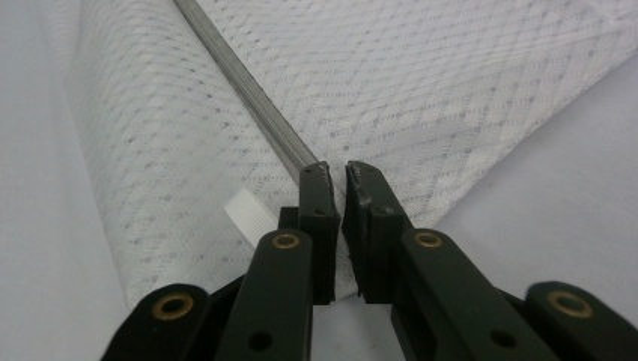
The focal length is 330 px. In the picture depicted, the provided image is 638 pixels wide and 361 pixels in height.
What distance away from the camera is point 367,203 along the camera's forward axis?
0.076m

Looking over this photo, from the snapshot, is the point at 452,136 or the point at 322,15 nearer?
the point at 452,136

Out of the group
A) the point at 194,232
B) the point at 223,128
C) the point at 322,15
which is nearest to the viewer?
the point at 194,232

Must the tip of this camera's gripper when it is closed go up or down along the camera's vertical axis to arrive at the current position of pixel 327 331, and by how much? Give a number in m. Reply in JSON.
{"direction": "down", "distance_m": 0.040}

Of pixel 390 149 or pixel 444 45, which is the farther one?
pixel 444 45

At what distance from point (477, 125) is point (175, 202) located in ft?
0.316

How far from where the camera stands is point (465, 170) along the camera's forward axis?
0.097 meters

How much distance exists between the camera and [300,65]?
0.137 metres

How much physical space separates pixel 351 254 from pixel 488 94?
0.225 ft

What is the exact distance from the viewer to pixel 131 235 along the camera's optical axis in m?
0.097

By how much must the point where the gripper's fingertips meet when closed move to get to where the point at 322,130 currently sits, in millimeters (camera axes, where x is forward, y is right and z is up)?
(1, -7, 24)

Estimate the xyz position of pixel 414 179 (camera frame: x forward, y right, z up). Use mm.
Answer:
(98, 29, 0)

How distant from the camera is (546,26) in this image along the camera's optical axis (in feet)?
0.393

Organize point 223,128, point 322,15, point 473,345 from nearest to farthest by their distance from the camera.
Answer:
point 473,345 < point 223,128 < point 322,15

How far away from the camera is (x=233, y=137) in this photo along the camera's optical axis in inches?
4.69

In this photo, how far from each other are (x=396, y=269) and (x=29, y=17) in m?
0.282

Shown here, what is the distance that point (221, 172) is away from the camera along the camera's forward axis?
0.108 meters

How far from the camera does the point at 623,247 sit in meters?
0.095

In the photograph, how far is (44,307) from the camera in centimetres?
12.2

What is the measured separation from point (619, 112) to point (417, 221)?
8.6 centimetres

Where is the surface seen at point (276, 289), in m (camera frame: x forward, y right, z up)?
(0.056, -0.007, -0.019)

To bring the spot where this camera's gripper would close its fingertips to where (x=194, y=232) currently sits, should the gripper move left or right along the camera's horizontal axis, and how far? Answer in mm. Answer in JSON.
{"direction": "left", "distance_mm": 45}

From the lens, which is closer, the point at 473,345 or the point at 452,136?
the point at 473,345

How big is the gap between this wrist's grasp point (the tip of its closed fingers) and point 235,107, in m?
0.057

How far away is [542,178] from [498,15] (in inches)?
2.75

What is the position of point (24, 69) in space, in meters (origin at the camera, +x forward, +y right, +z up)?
(0.190, -0.171, 0.064)

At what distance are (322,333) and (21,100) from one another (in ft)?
0.668
